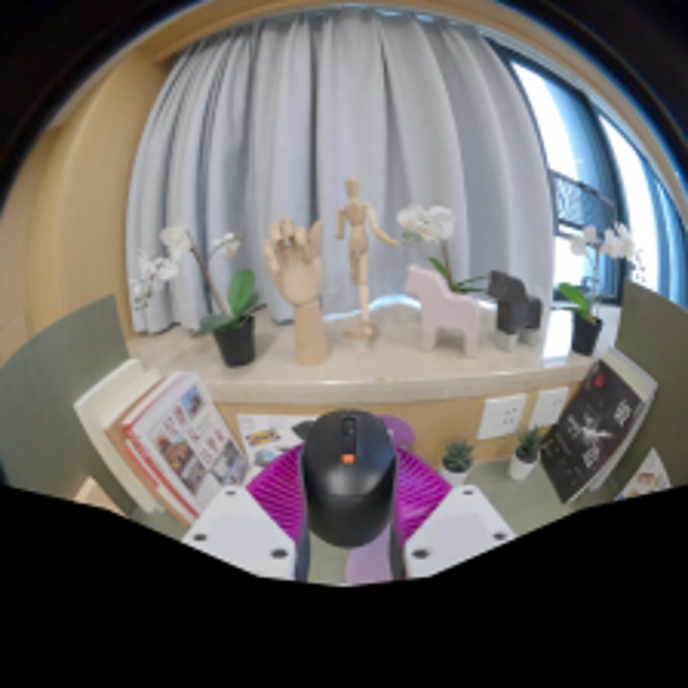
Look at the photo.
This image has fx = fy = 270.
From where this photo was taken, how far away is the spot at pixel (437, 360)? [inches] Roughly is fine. 18 inches.
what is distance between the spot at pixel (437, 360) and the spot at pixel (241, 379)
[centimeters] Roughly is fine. 34 centimeters.
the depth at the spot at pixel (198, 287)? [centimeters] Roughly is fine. 60 centimeters.
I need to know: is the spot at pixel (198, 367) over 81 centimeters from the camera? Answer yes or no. No.
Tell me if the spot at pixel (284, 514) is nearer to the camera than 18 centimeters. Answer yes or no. Yes.
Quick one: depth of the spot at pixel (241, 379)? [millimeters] 432 millimeters.
